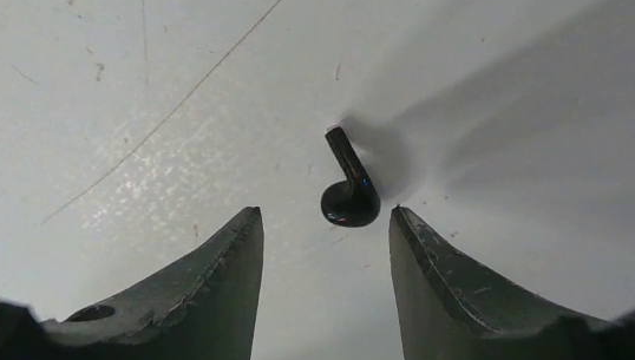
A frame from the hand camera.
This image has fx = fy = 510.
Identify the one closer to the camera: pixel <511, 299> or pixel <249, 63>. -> Pixel <511, 299>.
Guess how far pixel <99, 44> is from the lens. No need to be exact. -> 185 mm.
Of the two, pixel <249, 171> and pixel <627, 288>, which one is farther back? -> Pixel <249, 171>.
